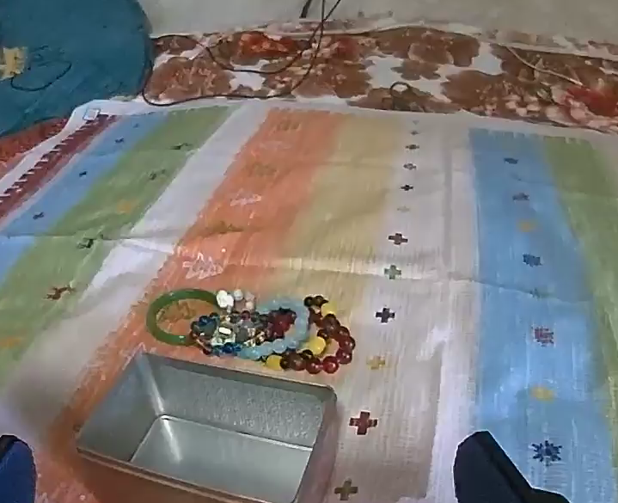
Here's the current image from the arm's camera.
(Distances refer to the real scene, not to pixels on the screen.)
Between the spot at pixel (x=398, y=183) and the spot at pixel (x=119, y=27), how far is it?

I get 0.825 metres.

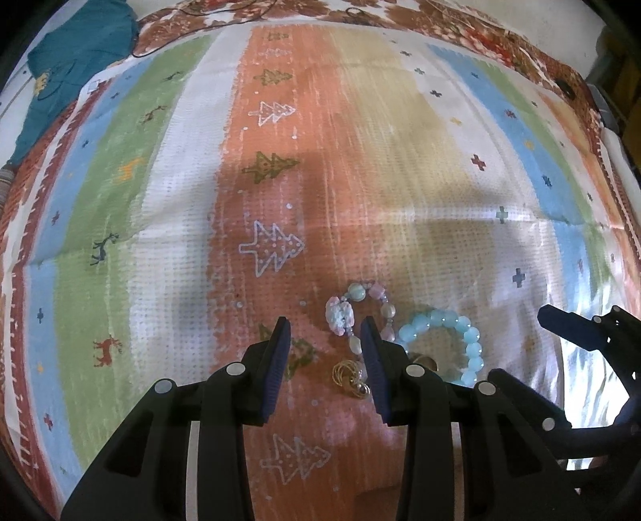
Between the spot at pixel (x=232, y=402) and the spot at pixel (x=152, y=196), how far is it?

I get 0.172 metres.

